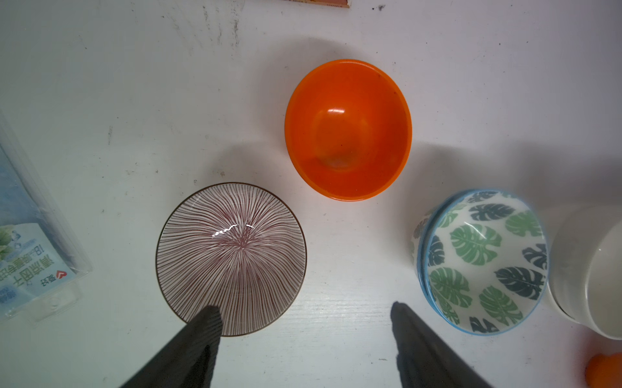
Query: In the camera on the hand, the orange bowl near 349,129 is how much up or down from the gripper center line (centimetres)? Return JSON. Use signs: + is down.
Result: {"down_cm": -3.9}
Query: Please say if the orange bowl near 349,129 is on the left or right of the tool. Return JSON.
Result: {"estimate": "right"}
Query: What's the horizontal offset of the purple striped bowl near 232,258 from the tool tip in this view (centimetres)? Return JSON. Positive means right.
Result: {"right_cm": -7.4}
